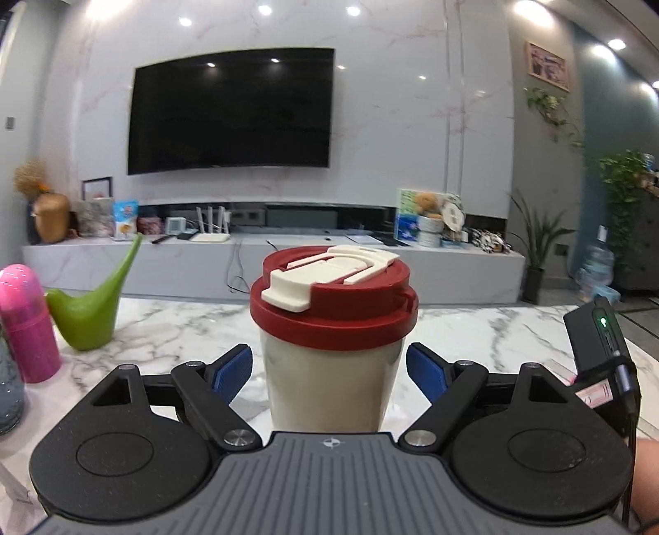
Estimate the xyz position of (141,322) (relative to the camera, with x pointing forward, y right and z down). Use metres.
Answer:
(0.437, -0.315, 0.077)

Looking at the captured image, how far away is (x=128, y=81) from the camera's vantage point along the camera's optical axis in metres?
1.30

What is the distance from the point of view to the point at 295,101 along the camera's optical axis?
1.38 meters

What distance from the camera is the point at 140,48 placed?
4.061 feet

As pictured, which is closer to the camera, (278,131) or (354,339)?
(354,339)

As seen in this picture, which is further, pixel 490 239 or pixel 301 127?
pixel 490 239

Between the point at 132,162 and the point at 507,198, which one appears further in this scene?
the point at 507,198

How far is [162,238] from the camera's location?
4.897 ft

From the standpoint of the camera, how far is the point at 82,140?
138.0 centimetres

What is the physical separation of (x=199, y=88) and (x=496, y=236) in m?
1.86

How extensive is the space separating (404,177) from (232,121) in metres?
0.97

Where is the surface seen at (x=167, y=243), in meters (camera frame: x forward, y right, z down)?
(1.388, -0.819, -0.158)

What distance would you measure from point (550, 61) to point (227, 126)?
7.380 ft

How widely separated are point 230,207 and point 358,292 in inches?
64.55

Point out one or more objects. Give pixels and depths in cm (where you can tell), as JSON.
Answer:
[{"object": "green watering can", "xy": [89, 317], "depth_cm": 32.6}, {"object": "cream cup", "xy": [332, 387], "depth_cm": 11.6}, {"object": "pink bottle", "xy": [27, 325]}, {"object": "marble table", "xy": [173, 329], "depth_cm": 42.9}, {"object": "red lid", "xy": [336, 306], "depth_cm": 10.6}]

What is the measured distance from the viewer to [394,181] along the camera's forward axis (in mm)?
1612

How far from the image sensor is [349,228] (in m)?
1.72

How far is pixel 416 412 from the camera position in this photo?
0.29 metres
